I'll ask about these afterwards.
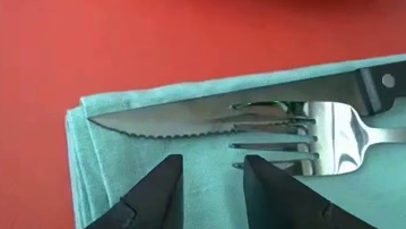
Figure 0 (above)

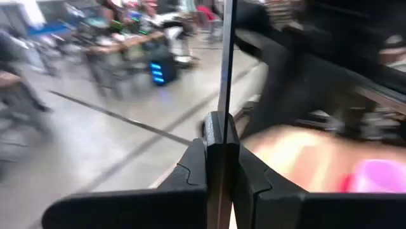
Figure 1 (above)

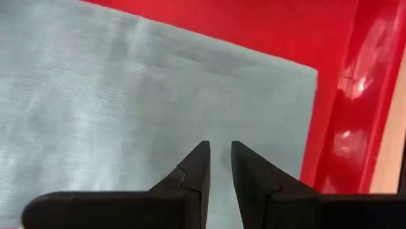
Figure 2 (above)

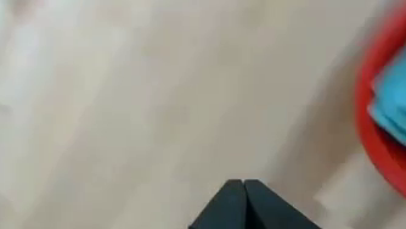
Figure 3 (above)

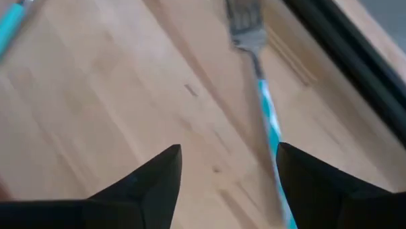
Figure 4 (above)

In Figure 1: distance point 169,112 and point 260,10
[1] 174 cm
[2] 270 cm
2
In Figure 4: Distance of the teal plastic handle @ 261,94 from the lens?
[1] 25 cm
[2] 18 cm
2
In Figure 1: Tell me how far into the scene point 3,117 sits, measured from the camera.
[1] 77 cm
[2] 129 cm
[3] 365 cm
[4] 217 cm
4
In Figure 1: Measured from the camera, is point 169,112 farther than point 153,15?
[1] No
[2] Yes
1
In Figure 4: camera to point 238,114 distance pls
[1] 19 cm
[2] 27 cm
1
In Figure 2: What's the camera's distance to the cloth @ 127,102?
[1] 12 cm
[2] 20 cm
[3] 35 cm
1
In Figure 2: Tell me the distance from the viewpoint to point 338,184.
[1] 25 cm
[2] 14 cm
2
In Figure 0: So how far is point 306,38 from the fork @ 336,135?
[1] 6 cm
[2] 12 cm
1
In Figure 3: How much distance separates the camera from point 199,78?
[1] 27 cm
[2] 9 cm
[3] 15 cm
1
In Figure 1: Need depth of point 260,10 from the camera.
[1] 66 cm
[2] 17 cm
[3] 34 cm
2
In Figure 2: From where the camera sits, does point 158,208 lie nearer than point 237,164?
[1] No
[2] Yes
2
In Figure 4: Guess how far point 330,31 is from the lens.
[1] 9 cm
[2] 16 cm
2
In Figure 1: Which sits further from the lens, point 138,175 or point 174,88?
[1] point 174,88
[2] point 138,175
1
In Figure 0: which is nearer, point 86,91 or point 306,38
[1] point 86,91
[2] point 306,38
1
